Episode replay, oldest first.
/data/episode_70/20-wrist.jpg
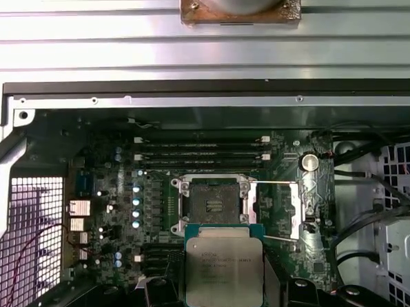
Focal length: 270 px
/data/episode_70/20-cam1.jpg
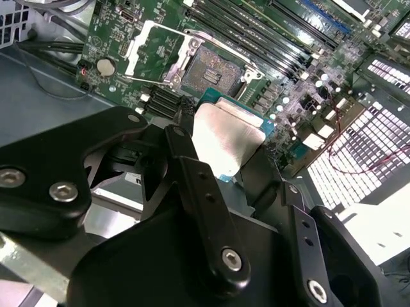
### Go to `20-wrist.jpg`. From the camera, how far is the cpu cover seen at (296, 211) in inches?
Approximately 10.9 inches.

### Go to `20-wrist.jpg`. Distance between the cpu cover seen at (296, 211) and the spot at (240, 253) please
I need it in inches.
The distance is about 5.7 inches.

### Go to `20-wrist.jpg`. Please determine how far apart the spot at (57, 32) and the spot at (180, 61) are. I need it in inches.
Best guess: 6.7 inches.

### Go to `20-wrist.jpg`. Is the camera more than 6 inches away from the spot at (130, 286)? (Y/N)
Y

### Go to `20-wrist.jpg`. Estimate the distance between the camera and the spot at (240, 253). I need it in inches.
5.9 inches, roughly.

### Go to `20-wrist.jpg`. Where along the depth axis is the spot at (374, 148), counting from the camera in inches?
Roughly 12.9 inches.

